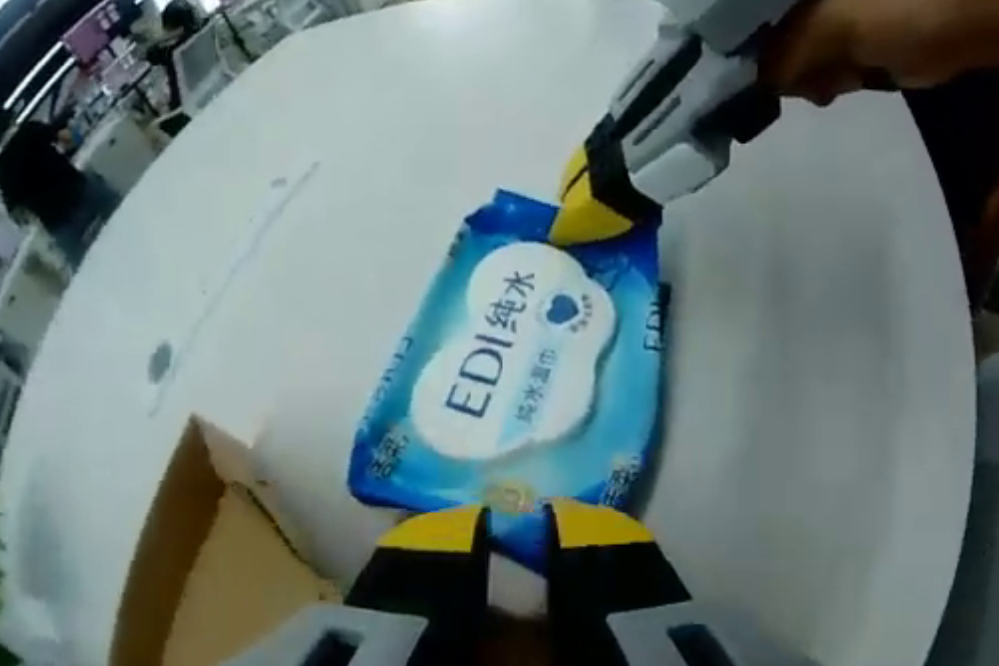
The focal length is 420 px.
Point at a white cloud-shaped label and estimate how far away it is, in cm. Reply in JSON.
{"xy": [509, 385], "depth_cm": 17.0}
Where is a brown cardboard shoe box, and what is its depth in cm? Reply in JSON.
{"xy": [220, 575], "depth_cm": 16.2}
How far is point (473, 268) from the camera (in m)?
0.21
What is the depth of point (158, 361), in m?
0.28
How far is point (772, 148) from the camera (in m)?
0.26
